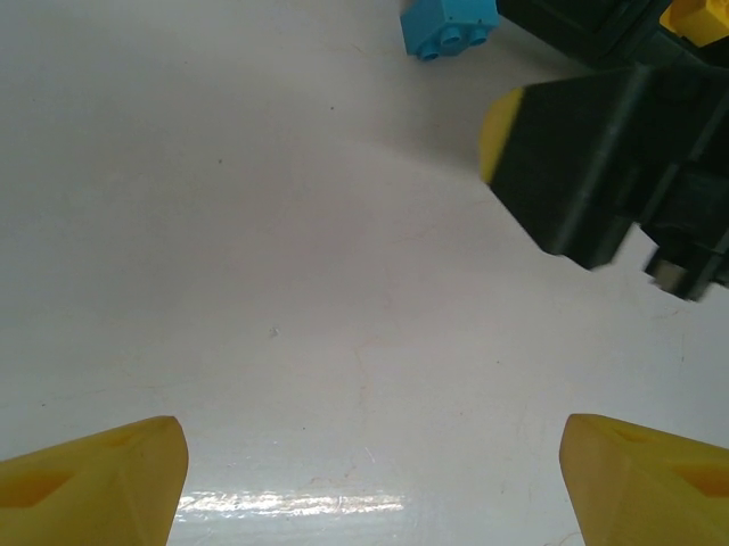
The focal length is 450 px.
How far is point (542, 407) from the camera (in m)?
0.254
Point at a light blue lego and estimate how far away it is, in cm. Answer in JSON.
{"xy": [439, 27], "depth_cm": 19.7}
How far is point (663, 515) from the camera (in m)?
0.062
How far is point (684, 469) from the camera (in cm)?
6.9
